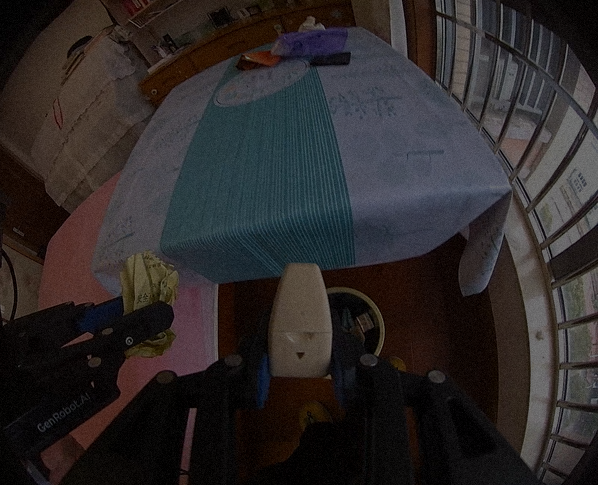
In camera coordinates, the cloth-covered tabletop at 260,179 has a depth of 235 millimetres.
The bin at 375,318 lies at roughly 557 millimetres from the camera.
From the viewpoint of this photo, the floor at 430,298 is 720 millimetres away.
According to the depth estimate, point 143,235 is 266 millimetres from the camera.
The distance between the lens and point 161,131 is 387 millimetres.
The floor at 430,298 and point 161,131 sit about 953 millimetres from each other.
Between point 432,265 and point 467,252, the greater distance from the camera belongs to point 432,265.
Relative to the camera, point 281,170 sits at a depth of 231 millimetres.
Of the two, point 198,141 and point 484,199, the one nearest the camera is point 484,199.
